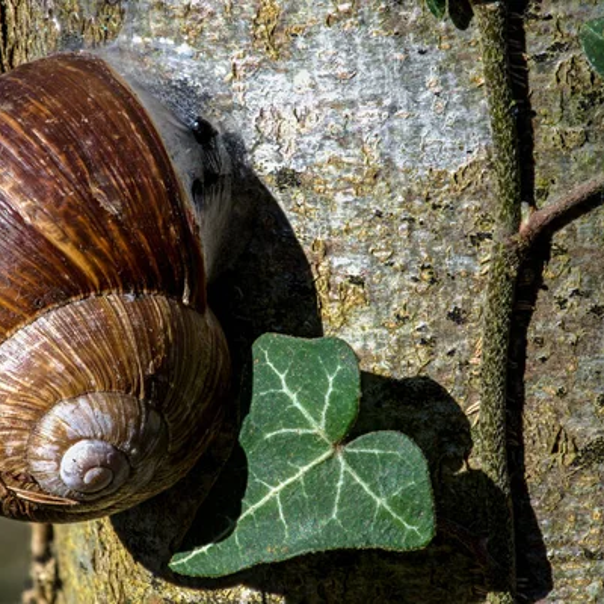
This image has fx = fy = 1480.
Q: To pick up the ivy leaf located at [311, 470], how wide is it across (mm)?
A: approximately 19mm
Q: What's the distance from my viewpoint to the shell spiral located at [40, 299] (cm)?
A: approximately 12.5cm
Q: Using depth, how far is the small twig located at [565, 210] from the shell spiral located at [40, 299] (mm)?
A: approximately 47mm
